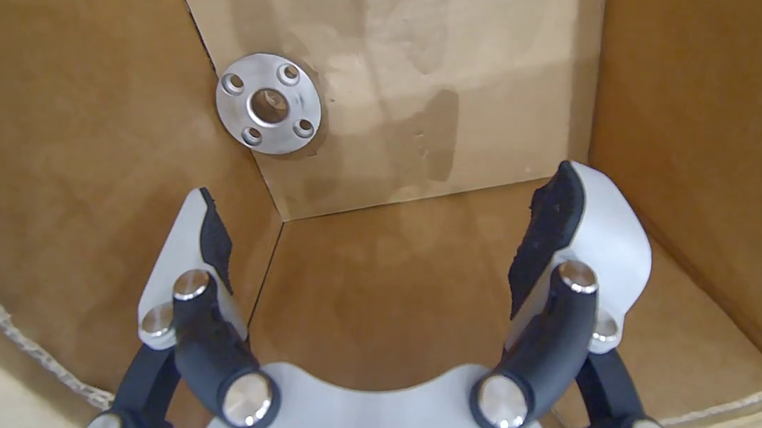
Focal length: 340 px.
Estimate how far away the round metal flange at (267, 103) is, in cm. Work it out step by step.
Real size ≈ 5.4 cm
Endpoints: (244, 57), (292, 151)
Apparent size = sqrt((292 - 244)^2 + (151 - 57)^2) = 106 px
Distance = focal length * real size / apparent size = 340 * 5.4 / 106 = 17.3 cm
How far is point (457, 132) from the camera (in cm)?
21.0
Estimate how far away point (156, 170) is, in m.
0.134
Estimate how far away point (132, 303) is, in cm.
11.1
